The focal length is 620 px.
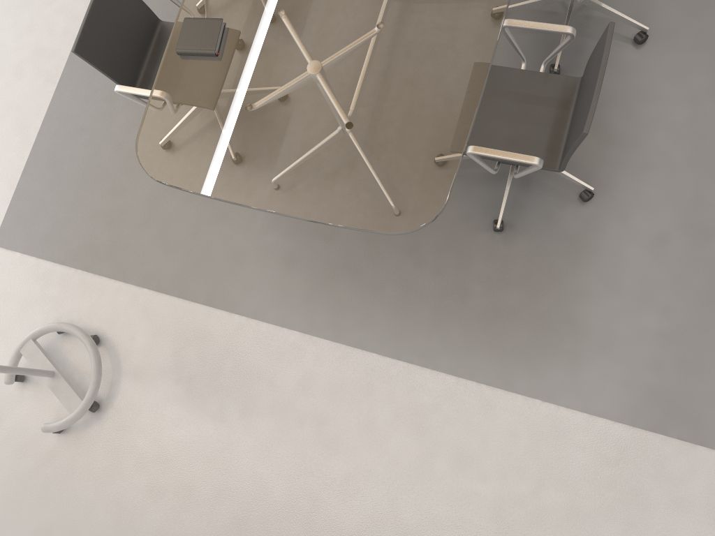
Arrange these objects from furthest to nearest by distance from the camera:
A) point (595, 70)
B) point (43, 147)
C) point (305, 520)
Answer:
point (43, 147)
point (305, 520)
point (595, 70)

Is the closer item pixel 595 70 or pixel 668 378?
pixel 595 70

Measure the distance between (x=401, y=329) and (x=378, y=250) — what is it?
0.40 metres

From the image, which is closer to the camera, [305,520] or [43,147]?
[305,520]

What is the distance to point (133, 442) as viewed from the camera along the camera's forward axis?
3.02 metres

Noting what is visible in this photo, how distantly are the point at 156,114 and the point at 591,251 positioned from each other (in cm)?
196

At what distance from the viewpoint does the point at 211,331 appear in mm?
3068

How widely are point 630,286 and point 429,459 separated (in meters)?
1.15

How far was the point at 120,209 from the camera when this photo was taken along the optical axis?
11.0 feet

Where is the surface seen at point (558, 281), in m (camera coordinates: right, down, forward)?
(0.89, 0.06, 2.75)

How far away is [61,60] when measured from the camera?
12.1ft

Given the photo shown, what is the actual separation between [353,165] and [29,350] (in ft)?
6.64

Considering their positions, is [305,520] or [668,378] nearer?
[668,378]

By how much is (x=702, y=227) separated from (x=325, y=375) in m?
1.79

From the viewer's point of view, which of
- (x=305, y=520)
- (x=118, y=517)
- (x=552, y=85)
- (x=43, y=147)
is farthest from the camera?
(x=43, y=147)

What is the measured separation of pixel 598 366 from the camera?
8.63ft

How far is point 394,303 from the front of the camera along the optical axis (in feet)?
9.48

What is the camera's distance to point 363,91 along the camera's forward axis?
2368 millimetres

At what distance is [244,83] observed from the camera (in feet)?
8.19

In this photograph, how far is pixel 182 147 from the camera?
2.49 metres

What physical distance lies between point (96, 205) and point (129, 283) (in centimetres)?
51

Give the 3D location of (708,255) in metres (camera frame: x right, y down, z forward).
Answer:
(1.49, -0.05, 2.63)

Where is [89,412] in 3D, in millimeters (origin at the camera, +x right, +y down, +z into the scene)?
(-1351, 726, 3116)
